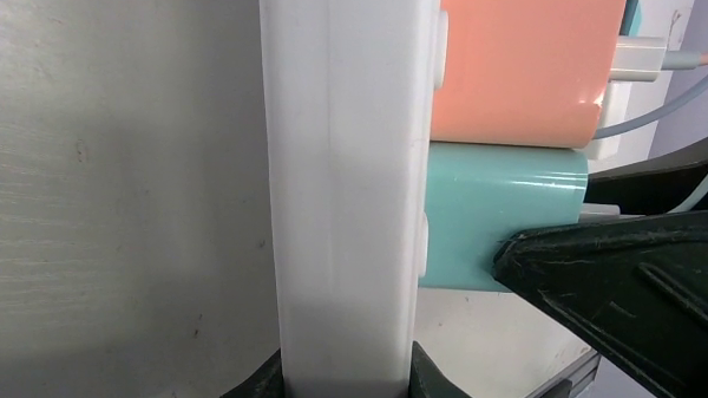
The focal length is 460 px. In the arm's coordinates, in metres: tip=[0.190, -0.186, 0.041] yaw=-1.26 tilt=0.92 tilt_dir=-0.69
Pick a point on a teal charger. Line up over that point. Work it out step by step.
Teal charger: pixel (490, 194)
Going straight down, the gripper lands at: (279, 308)
Error right in the image ≈ 0.015 m
Error up in the image ≈ 0.053 m
Image right, in the arm's axes = (cos(yaw), sin(yaw)) = (cos(-1.26), sin(-1.26)) = (0.306, -0.952)
Image up, in the arm's axes = (-sin(yaw), cos(yaw)) = (0.952, 0.306)
Move = error right × image right + error up × image up = 0.015 × (0.306, -0.952) + 0.053 × (0.952, 0.306) = (0.055, 0.002) m
Target = tip + move = (0.190, -0.186) + (0.055, 0.002) = (0.245, -0.184) m
Length of the move = √(0.055² + 0.002²) = 0.055 m
Lined up to begin with (within 0.02 m)? 0.055 ≥ 0.02, so no
